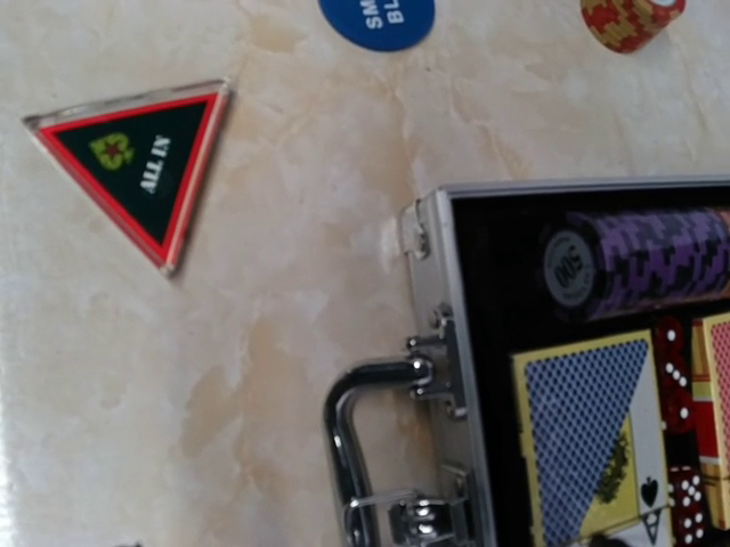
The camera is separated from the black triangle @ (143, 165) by 7.1 in.
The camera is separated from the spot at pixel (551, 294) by 8.0 in.
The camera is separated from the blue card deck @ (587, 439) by 7.5 in.
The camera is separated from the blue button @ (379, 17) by 8.5 in.
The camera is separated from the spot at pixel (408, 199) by 8.3 in.
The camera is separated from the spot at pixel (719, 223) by 8.1 in.
